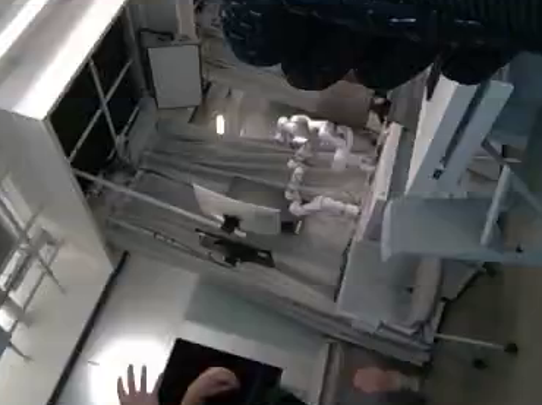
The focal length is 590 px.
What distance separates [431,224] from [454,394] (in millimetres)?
2247

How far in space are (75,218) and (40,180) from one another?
0.483 meters

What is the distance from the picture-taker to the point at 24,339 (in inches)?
180.03

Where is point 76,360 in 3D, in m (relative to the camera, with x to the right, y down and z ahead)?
(-1.425, 1.154, 4.609)

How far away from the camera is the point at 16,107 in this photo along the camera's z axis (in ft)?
10.710

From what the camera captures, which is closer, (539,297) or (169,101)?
(539,297)

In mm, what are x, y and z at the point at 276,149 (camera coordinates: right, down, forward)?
(49, -457, 5018)

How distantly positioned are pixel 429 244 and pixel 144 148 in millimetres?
3955

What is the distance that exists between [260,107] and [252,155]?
1.643ft

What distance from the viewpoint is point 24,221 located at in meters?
4.279

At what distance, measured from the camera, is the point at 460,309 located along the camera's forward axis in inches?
153.90

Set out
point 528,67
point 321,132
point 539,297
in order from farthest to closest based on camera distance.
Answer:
point 321,132 > point 539,297 > point 528,67

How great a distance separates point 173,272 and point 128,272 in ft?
1.181

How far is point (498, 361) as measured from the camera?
9.789 ft

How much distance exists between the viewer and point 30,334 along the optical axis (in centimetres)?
459.6

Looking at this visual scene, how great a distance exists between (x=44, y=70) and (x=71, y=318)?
81.87 inches

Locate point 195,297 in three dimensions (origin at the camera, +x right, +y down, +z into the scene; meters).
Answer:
(-0.593, 0.747, 4.865)

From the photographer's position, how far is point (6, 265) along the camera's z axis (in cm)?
426.0

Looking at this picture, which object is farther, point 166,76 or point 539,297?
point 166,76

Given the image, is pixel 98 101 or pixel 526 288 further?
pixel 98 101

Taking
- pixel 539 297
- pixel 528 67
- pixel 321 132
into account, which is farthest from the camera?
pixel 321 132

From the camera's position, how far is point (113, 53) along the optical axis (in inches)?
182.33

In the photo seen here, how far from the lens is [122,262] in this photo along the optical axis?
4964mm
